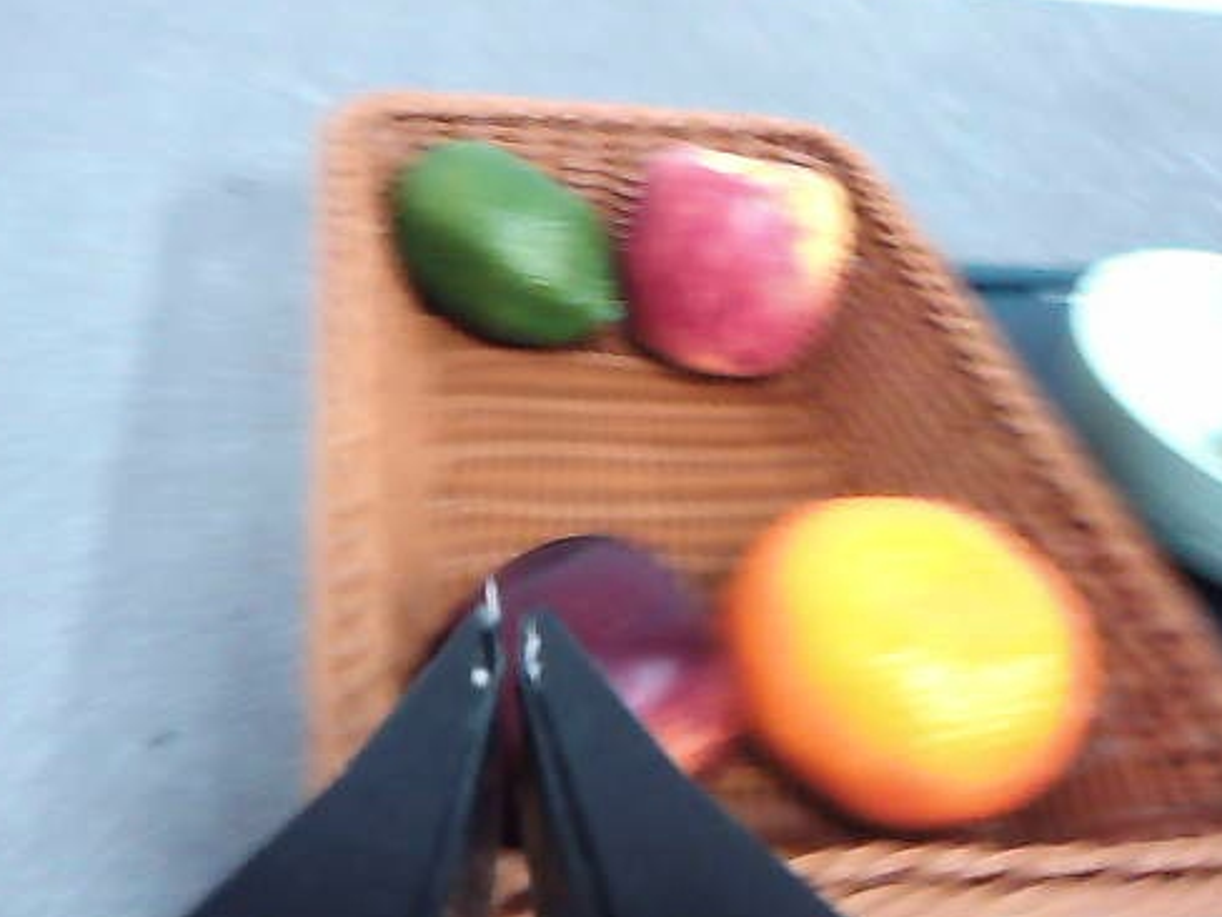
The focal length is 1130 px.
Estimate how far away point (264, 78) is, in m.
0.54
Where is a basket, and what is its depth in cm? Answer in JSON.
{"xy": [469, 449], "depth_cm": 34.5}
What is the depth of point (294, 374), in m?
0.38
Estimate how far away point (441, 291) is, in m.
0.37
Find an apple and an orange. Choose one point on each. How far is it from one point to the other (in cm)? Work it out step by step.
Apple: pixel (734, 259), depth ≈ 34.2 cm
Orange: pixel (915, 655), depth ≈ 23.4 cm
Offset in the image plane ≈ 9.3 cm
Depth offset = 34.2 - 23.4 = 10.8 cm
Total distance = sqrt(offset in the image plane^2 + depth offset^2) = sqrt(9.3^2 + 10.8^2) = 14.3 cm
